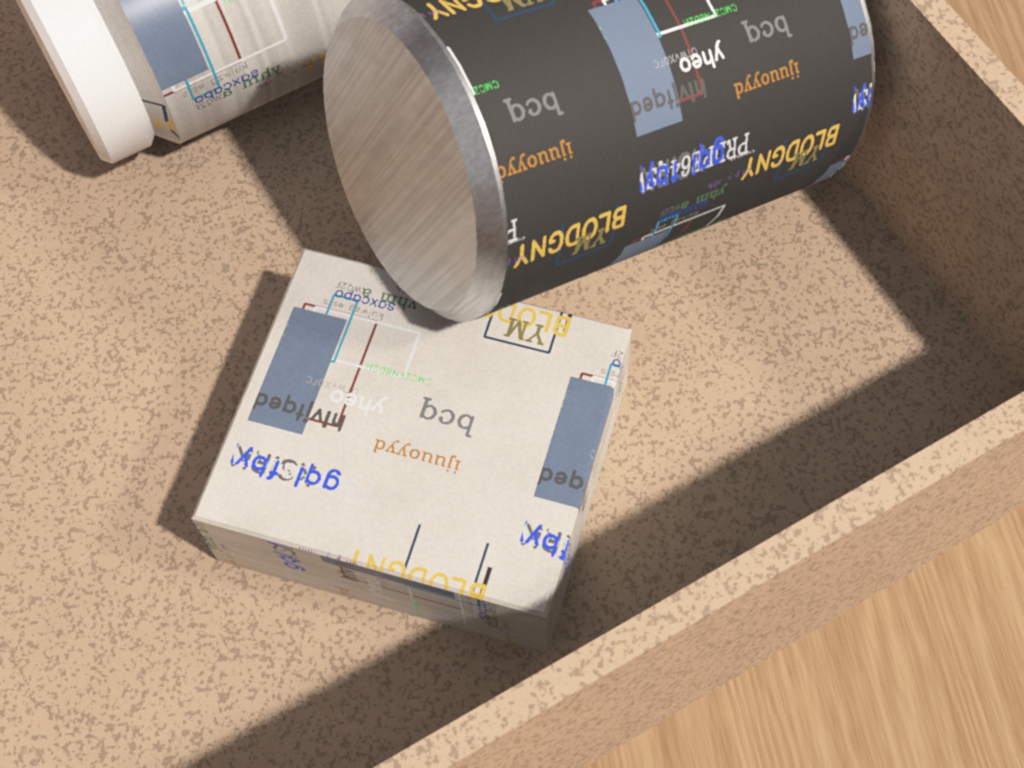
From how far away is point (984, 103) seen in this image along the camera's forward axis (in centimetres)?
32.0

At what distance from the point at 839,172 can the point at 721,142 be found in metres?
0.087

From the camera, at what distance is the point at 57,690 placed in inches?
13.26

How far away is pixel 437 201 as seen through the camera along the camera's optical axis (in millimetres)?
306

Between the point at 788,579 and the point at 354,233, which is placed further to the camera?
the point at 354,233

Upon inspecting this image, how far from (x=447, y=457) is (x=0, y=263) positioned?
144 mm

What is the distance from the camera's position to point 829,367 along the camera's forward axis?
0.367 meters

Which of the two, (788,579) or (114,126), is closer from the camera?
(788,579)

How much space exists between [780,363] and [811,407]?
14 millimetres

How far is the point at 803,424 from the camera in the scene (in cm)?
36.1

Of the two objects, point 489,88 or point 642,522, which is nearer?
point 489,88

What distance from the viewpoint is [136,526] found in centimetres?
35.4

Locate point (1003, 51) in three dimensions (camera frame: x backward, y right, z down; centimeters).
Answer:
(-41.2, 13.9, -9.4)

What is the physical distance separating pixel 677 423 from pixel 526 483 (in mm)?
55

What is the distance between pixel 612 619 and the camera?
34.0 cm

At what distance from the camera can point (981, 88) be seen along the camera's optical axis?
31.8cm

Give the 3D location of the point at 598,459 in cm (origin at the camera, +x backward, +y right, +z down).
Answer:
(-34.1, 2.0, 1.8)
